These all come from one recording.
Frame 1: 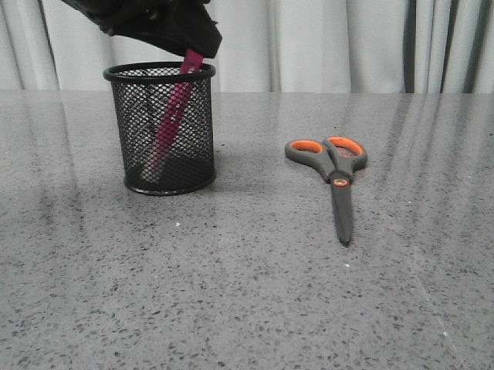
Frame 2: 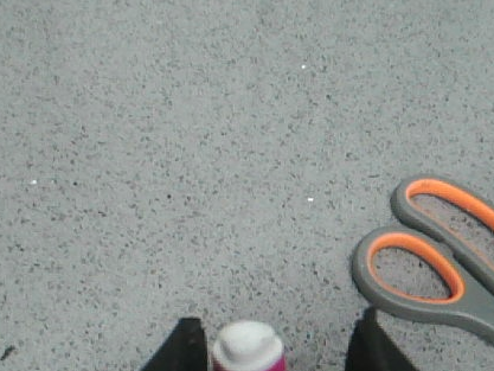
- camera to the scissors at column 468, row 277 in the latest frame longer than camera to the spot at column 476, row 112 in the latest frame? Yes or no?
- no
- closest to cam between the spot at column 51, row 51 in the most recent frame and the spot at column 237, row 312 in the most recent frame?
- Weighing the spot at column 51, row 51 in the most recent frame against the spot at column 237, row 312 in the most recent frame for camera distance, the nearer is the spot at column 237, row 312 in the most recent frame.
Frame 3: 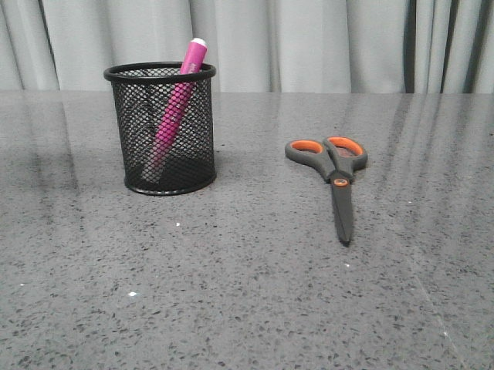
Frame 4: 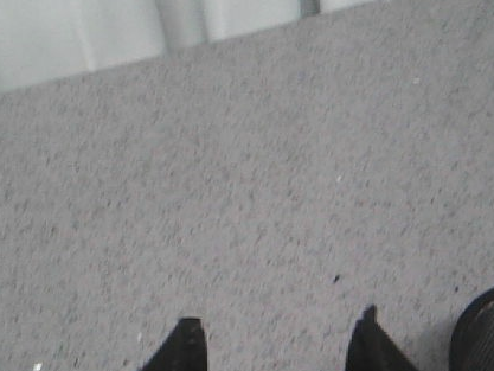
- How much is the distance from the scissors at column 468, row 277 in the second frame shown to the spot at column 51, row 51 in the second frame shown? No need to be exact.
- From the scissors at column 468, row 277 in the second frame shown to the spot at column 51, row 51 in the second frame shown it is 26 cm.
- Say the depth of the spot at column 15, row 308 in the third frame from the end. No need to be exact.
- Looking through the camera, the spot at column 15, row 308 in the third frame from the end is about 25 cm away.
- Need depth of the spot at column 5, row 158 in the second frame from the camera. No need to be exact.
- From where the picture was taken, the spot at column 5, row 158 in the second frame is about 30 cm away.
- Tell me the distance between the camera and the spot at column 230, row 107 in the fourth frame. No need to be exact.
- The estimated depth of the spot at column 230, row 107 in the fourth frame from the camera is 47 cm.
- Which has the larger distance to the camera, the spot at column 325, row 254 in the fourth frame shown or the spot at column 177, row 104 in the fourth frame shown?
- Depth comparison of the spot at column 325, row 254 in the fourth frame shown and the spot at column 177, row 104 in the fourth frame shown: the farther is the spot at column 177, row 104 in the fourth frame shown.
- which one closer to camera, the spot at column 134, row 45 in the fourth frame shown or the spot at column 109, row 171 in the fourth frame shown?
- Comparing the spot at column 134, row 45 in the fourth frame shown with the spot at column 109, row 171 in the fourth frame shown, the nearer to the camera is the spot at column 109, row 171 in the fourth frame shown.
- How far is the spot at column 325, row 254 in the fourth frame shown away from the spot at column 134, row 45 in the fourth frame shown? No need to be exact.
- The vector from the spot at column 325, row 254 in the fourth frame shown to the spot at column 134, row 45 in the fourth frame shown has a length of 25 cm.
